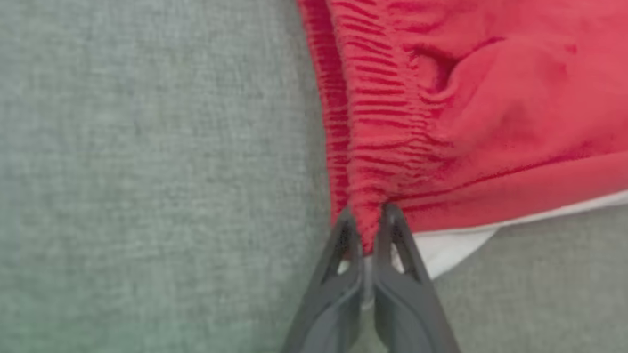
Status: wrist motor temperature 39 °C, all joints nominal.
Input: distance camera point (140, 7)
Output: 10.8 centimeters
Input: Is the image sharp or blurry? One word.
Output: Blurry
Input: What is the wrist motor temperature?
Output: 39 °C
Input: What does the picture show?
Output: A dark two-fingered gripper is pinching the edge of a red cloth item with a gathered band, lying on a grey-green woven surface.
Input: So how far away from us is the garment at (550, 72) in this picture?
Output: 14.5 centimeters
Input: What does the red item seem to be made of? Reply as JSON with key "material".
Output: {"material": "fabric"}
